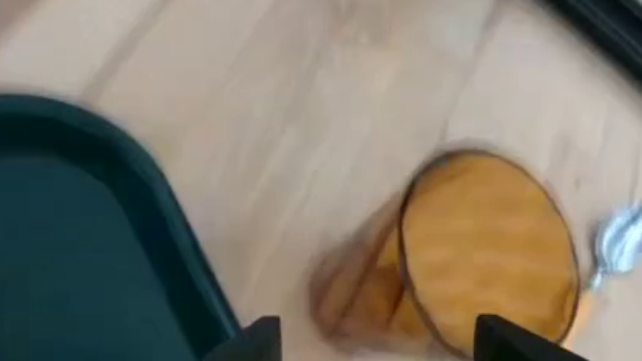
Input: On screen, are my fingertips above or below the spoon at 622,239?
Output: Below.
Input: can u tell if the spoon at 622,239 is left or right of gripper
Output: Right.
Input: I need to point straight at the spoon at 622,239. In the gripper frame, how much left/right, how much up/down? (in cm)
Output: Right by 20.6cm, down by 6.6cm.
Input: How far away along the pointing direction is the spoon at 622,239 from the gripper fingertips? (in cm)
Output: ~24.8cm.
